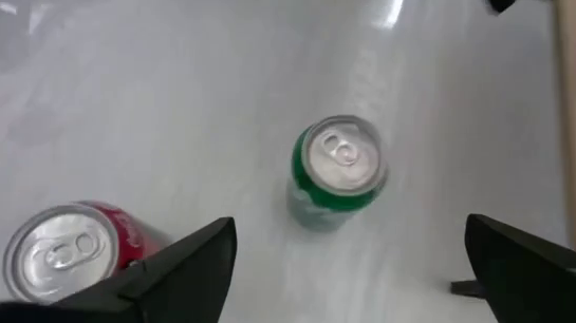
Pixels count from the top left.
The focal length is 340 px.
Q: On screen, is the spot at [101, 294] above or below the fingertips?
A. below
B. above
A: A
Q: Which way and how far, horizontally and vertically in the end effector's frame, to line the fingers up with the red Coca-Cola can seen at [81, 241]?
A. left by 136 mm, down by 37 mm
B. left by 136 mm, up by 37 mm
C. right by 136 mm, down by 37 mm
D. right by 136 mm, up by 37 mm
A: A
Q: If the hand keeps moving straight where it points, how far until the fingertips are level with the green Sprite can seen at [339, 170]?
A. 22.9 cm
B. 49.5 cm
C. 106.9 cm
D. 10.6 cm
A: D
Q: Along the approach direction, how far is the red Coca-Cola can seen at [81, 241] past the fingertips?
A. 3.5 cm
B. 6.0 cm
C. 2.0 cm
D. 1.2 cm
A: B
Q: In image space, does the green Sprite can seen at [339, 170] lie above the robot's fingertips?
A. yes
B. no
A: A
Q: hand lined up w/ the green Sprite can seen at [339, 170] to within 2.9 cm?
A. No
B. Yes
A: B
